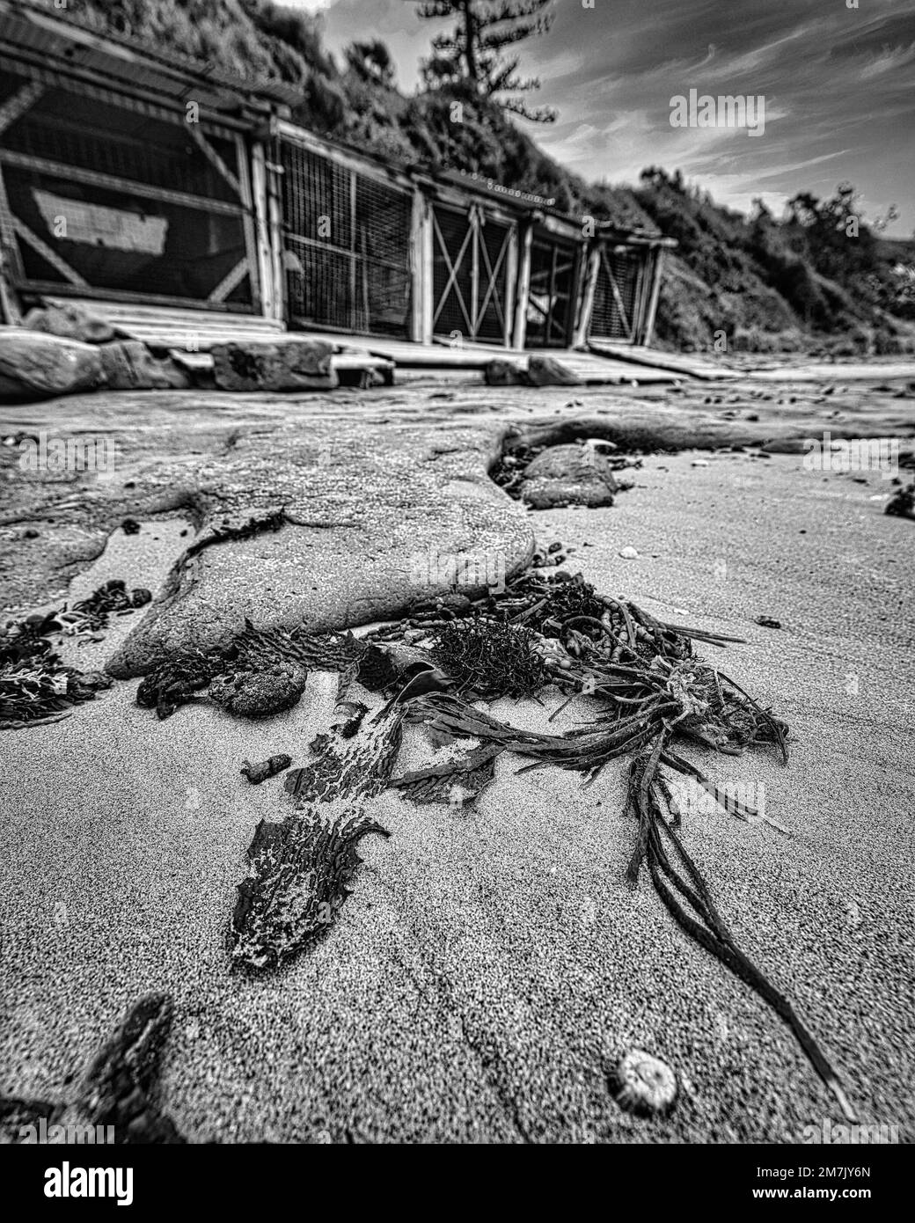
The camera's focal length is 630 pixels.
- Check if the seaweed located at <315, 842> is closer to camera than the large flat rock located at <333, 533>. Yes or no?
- yes
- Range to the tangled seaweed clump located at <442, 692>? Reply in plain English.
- I'd estimate 73.5 centimeters.
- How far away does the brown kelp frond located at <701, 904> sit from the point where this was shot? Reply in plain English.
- It's about 51.7 centimeters away.
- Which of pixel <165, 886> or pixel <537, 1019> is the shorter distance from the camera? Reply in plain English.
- It looks like pixel <537, 1019> is nearer.
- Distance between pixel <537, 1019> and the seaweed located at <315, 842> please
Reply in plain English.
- They're about 23.6 centimeters apart.
